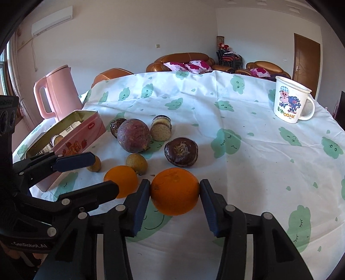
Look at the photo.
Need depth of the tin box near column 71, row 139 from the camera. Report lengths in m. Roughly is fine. The tin box near column 71, row 139 sits about 0.19 meters away.
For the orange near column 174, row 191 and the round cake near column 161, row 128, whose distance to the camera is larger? That would be the round cake.
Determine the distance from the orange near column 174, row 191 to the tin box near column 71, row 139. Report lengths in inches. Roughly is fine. The distance is about 8 inches.
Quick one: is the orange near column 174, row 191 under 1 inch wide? No
